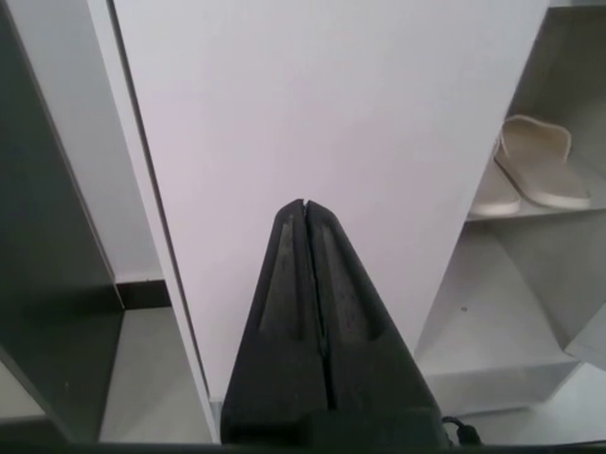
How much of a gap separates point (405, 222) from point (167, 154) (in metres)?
0.192

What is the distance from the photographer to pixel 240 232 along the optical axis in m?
0.315

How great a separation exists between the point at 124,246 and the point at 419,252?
490 mm

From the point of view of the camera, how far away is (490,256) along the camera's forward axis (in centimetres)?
68.7

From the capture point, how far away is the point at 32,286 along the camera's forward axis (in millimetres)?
432

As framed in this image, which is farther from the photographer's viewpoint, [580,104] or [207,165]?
[580,104]

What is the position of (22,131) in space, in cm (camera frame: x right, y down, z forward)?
(-30.8, -10.4, 43.3)

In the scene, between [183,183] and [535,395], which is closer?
[183,183]

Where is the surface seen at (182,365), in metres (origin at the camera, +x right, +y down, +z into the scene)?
(-0.204, 0.232, 0.680)

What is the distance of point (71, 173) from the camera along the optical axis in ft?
1.801

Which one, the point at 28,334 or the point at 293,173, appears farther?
the point at 28,334

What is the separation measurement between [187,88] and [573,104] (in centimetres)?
51.5

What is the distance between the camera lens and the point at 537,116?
1.988ft

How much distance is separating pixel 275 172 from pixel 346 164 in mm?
49

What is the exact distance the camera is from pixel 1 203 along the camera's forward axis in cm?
38.7

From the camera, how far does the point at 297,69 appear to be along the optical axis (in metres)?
0.241

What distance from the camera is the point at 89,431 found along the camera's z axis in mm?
551

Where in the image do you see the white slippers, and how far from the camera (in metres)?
(532, 164), 0.497 metres
